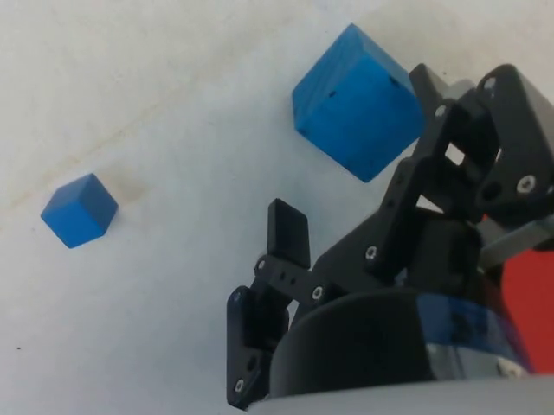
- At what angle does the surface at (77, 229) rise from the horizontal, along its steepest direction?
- ~1°
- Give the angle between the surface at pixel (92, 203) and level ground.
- ~90°
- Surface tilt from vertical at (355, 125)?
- ~85°
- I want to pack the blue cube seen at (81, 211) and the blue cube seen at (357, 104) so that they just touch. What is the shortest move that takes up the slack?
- ~0.132 metres
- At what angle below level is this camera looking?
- ~56°
